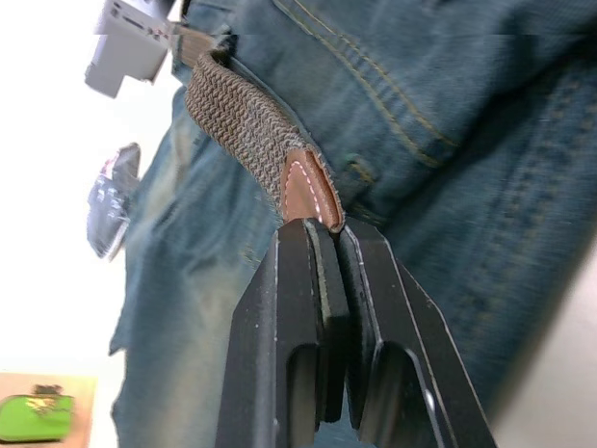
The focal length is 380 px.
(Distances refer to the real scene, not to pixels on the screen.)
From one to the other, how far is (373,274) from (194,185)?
0.627ft

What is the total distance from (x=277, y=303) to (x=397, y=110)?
8.0cm

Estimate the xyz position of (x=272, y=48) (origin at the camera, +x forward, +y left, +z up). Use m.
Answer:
(0.177, 0.012, 0.082)

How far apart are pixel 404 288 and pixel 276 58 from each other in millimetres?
143

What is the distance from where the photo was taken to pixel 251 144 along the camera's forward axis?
0.440 ft

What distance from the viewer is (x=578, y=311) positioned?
0.092m

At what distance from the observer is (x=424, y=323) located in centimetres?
6.2

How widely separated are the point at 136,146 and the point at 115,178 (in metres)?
0.093

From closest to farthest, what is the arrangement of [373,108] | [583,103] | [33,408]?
[583,103]
[373,108]
[33,408]

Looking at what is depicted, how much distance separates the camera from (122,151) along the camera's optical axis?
1.956 feet

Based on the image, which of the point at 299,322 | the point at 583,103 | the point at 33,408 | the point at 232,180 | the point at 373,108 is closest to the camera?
the point at 299,322

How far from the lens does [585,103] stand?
90 millimetres

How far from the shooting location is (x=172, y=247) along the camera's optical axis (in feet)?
0.811

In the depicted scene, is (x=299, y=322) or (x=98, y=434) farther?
(x=98, y=434)

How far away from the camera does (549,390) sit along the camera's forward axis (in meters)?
0.093

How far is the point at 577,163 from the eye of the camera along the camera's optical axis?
9.0 centimetres

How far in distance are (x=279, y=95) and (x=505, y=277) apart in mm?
119

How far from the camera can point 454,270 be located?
0.345 feet

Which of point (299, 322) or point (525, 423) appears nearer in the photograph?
point (299, 322)

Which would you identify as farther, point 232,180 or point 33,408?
point 33,408

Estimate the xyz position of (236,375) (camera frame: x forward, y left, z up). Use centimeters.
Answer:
(5.6, 0.9, -2.2)

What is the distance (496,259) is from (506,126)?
0.116 ft

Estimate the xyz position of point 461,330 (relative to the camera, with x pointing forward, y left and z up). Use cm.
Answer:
(10.1, -4.3, -2.8)
